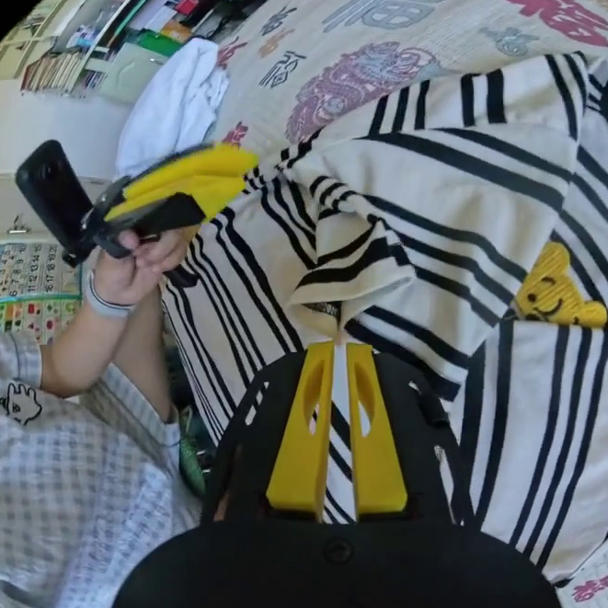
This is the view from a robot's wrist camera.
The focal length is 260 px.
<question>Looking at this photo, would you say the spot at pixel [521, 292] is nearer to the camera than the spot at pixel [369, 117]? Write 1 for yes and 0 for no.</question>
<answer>1</answer>
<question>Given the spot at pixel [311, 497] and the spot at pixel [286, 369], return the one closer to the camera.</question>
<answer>spot at pixel [311, 497]</answer>
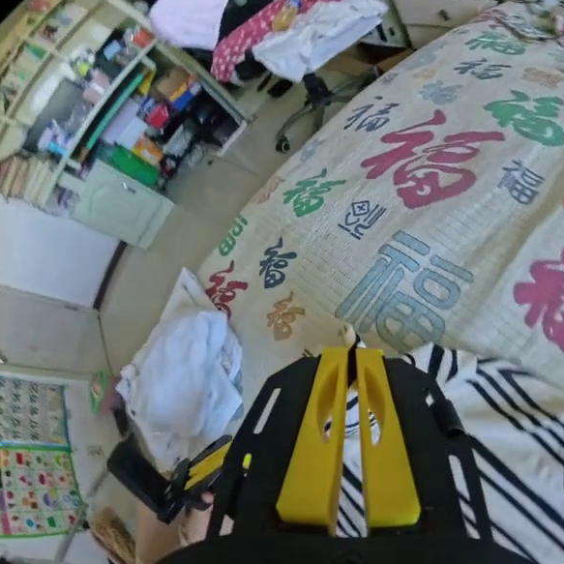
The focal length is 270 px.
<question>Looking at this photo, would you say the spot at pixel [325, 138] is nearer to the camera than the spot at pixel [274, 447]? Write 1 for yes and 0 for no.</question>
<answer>0</answer>
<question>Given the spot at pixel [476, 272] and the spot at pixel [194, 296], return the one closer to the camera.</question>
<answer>spot at pixel [476, 272]</answer>
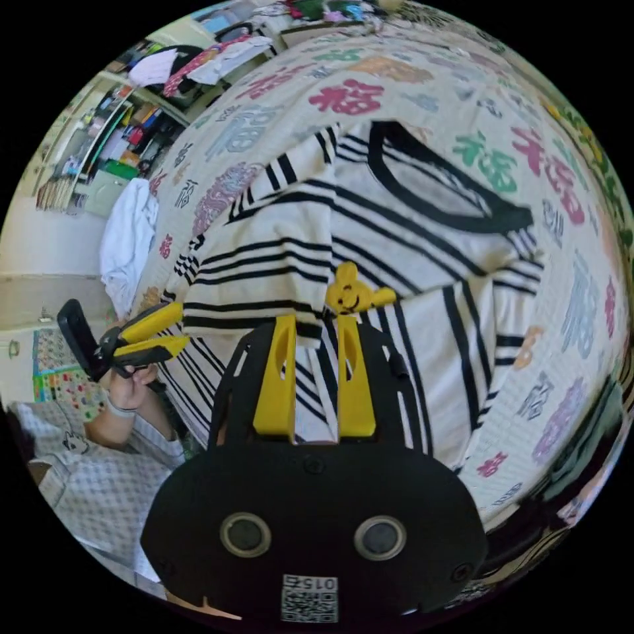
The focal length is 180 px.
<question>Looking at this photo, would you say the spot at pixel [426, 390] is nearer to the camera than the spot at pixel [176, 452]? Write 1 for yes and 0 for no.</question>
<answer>1</answer>
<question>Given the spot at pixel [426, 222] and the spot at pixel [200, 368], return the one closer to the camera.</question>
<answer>spot at pixel [426, 222]</answer>
